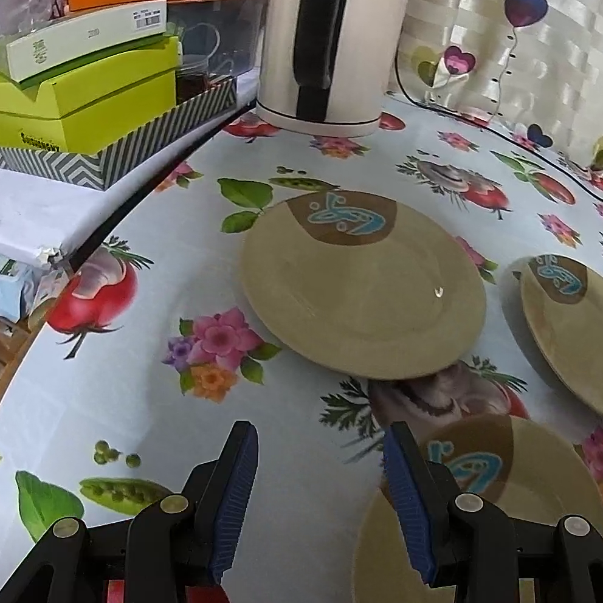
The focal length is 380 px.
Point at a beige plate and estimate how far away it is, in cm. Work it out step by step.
Location: (358, 282)
Edge pixels: (246, 238), (479, 331)
Span in the image = √((479 − 246)² + (331 − 238)²) = 251 px
Physical span ≈ 14.6 cm
Distance from the camera = focal length × physical span / span in the image = 380 × 14.6 / 251 = 22.1 cm
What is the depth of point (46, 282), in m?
0.471
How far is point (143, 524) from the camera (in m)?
0.068
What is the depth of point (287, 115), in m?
0.333
